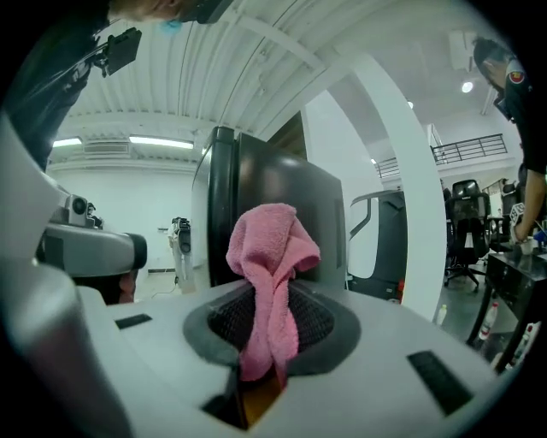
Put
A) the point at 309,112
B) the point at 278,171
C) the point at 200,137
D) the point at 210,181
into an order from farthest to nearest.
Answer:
the point at 200,137 → the point at 309,112 → the point at 278,171 → the point at 210,181

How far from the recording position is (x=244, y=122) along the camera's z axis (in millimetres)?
1991

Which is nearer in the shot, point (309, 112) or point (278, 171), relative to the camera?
point (278, 171)

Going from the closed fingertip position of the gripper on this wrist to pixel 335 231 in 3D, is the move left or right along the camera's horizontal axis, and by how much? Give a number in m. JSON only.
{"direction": "right", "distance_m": 0.185}

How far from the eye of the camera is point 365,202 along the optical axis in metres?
1.091

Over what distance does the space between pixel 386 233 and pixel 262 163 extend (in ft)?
4.049

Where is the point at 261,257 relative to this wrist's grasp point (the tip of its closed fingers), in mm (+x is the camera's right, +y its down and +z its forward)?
(0, -23, -14)

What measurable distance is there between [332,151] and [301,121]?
732 mm

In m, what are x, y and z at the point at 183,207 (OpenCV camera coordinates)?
(-2.273, -0.247, 2.964)

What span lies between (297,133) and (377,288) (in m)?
2.445

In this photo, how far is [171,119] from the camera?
1.495 m

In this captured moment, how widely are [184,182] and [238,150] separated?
3.684m

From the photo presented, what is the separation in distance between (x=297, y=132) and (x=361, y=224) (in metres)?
1.830

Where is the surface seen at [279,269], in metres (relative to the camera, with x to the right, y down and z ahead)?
(0.006, 0.041, 0.095)

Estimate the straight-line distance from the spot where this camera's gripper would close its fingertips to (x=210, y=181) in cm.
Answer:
14.1

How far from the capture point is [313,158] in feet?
4.382

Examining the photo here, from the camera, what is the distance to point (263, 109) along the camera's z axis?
172.5 centimetres

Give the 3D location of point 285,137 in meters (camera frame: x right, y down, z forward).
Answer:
(0.256, -1.469, 2.152)

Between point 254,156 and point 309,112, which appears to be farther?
point 309,112

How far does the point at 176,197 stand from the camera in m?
2.874

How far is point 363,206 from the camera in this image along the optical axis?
43.63 inches

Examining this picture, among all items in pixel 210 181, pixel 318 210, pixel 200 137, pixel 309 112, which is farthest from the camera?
pixel 200 137

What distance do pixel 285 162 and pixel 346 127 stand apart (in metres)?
3.053

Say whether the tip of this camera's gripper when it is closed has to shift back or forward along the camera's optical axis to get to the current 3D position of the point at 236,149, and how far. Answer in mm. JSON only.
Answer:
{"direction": "forward", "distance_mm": 79}

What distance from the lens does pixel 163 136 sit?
1.884m

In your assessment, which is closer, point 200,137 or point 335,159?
point 335,159

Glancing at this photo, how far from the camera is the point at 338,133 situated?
1865 mm
